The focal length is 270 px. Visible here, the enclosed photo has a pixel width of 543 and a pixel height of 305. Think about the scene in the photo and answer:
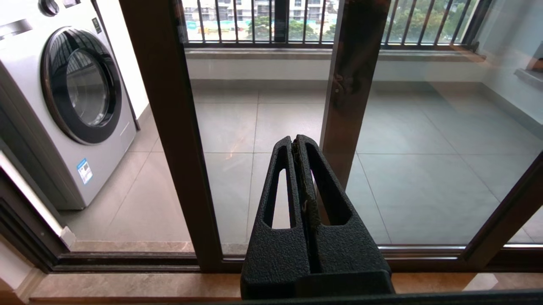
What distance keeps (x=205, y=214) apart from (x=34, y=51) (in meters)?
0.778

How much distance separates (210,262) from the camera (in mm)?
943

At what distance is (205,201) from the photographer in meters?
0.740

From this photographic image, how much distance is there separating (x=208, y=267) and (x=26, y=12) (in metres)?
1.027

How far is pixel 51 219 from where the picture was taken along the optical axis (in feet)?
3.105

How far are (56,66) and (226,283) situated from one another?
0.981 m

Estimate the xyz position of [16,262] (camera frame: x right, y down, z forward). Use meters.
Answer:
(-0.833, 0.351, 0.888)

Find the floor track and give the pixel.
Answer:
(127,259)

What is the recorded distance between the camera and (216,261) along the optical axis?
930 millimetres

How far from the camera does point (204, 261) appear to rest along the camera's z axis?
0.942m

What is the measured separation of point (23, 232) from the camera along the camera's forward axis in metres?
0.867

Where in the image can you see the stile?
[170, 126]

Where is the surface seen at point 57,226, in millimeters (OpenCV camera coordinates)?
(-769, 255, 975)

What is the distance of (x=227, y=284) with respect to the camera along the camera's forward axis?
0.958 meters

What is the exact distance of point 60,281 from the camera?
3.253 ft
